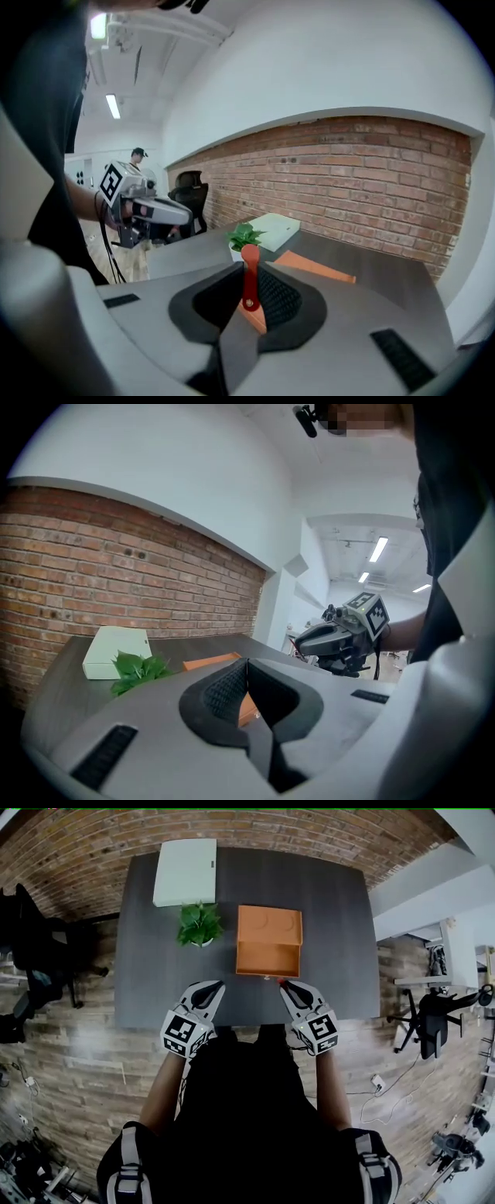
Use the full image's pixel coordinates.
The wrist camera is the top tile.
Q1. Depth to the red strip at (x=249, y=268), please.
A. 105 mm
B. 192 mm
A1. A. 105 mm

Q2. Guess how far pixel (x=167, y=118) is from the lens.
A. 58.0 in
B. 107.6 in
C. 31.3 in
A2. B. 107.6 in

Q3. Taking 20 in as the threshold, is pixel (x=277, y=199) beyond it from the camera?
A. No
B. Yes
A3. B. Yes

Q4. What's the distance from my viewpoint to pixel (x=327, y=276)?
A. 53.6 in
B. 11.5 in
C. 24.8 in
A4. B. 11.5 in

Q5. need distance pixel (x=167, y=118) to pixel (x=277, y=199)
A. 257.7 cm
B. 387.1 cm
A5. B. 387.1 cm

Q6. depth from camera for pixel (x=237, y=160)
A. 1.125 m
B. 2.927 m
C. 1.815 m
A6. A. 1.125 m

